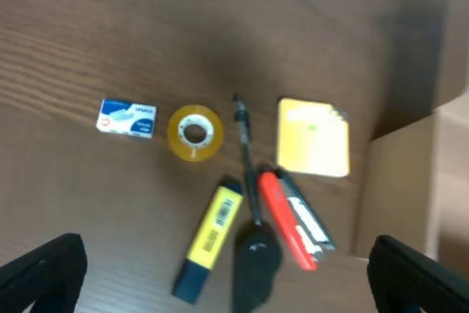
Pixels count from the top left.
Q: For the shortest reach from an image edge to the white eraser, should the arm enter from the right or left edge?
A: left
Q: If the hand sits mid-frame, which side of it, right or left, has more room to spare because of the white eraser?
A: right
